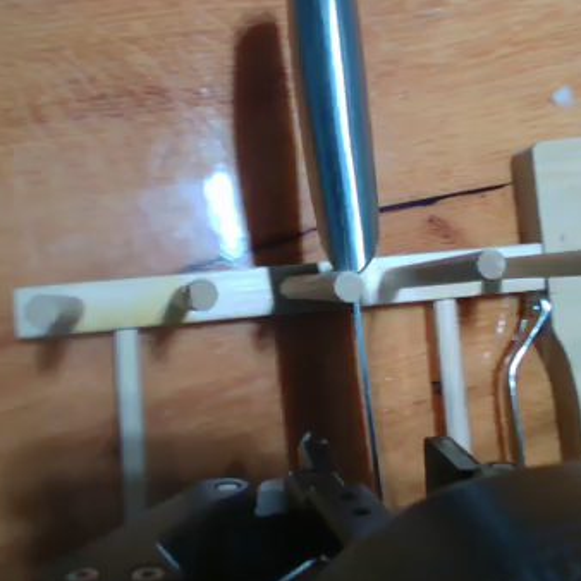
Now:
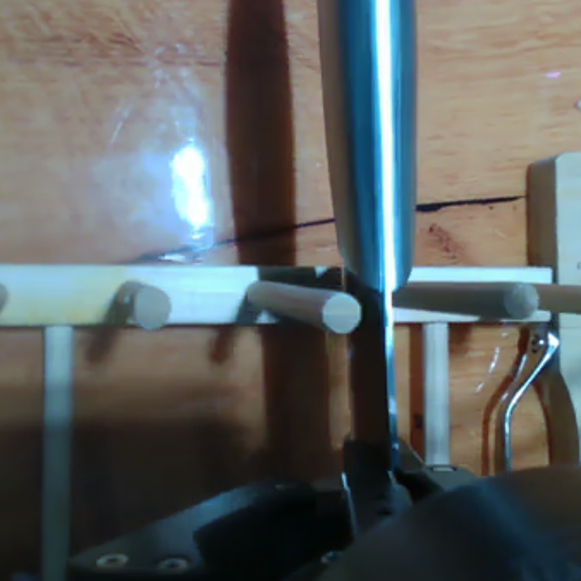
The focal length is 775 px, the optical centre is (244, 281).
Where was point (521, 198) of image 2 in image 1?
[508, 185]
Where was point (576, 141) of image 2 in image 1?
[554, 130]
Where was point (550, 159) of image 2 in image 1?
[529, 148]
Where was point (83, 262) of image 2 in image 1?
[139, 277]
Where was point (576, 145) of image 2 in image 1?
[554, 133]
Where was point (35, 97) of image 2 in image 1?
[87, 145]
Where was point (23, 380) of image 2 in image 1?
[99, 379]
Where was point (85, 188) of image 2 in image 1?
[134, 216]
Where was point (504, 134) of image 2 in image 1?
[488, 132]
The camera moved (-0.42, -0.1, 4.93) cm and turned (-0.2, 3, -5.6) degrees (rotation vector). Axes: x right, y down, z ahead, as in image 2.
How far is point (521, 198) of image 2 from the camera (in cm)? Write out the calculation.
Same point in image 1: (508, 185)
Lens distortion: small
With the camera's turn undone = (508, 185) rotated by (0.2, -3, 5.6) degrees = (472, 208)
Parallax in x = 472 - 521 = -49 px
Pixels from centre = 472 - 244 = 228 px
Depth = (focal length * move right - pixels from centre * move ahead) / parallax = (775 * (-0.42) - 228 * 4.93) / (-49) = (-325.5 - 1124.04) / (-49) = -1449.54 / (-49) = 29.6 cm
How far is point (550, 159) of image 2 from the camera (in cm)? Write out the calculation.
Same point in image 1: (529, 148)
Lens distortion: small
With the camera's turn undone = (529, 148) rotated by (0.2, -3, 5.6) degrees = (495, 174)
Parallax in x = 495 - 550 = -55 px
Pixels from centre = 495 - 244 = 251 px
Depth = (focal length * move right - pixels from centre * move ahead) / parallax = (775 * (-0.42) - 251 * 4.93) / (-55) = (-325.5 - 1237.43) / (-55) = -1562.93 / (-55) = 28.4 cm
